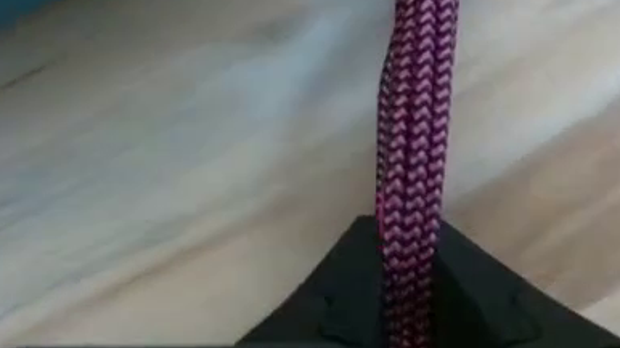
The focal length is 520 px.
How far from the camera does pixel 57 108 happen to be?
119 millimetres

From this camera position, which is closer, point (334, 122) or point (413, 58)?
point (413, 58)

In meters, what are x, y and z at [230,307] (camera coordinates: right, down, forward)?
(-0.017, 0.029, 0.118)

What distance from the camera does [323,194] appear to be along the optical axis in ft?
0.385

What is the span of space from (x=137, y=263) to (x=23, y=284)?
0.025m

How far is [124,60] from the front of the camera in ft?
0.391

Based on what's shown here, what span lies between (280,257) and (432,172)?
0.044 meters

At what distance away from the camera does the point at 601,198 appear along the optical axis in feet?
0.377

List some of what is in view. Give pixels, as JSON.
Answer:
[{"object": "magenta braided USB cable", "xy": [410, 101]}]

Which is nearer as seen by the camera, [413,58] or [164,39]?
[413,58]

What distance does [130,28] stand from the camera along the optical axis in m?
0.119

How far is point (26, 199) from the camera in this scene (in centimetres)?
11.9

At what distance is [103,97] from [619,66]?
4.67 inches

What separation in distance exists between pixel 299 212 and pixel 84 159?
4.9 centimetres

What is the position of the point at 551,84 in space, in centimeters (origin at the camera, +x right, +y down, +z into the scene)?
(5.6, -2.1, 11.6)

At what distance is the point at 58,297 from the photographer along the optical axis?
0.119 m

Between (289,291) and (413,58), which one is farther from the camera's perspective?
(289,291)

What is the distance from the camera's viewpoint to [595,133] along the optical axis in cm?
11.5
